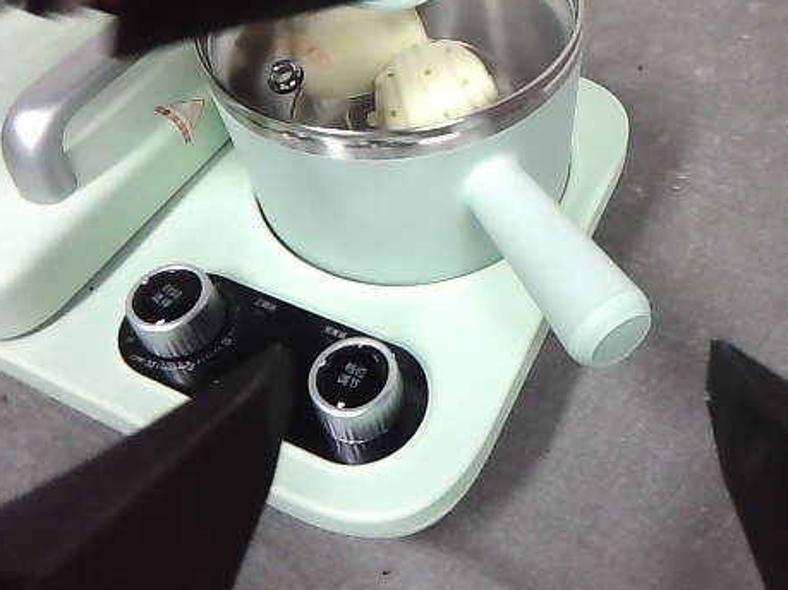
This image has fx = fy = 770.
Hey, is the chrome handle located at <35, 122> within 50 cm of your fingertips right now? yes
